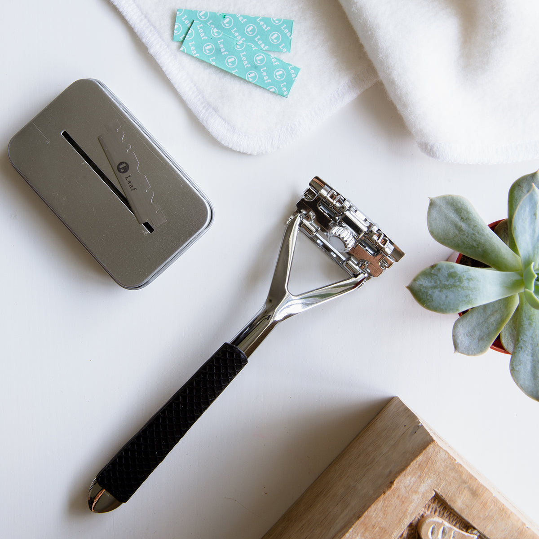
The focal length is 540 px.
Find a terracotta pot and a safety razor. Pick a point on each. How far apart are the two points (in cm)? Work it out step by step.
Terracotta pot: at (479, 264), depth ≈ 19.4 cm
Safety razor: at (234, 355), depth ≈ 20.7 cm
Difference in the image plane ≈ 9.5 cm
Depth difference = 20.7 - 19.4 = 1.3 cm
Distance = √(difference in the image plane² + depth difference²) = √(9.5² + 1.3²) = 9.6 cm
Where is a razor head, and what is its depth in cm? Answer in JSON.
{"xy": [345, 231], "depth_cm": 20.8}
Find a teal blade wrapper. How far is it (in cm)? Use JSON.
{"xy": [240, 28], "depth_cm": 21.9}
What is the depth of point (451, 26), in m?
0.212
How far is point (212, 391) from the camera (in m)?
0.208
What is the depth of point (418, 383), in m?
0.224
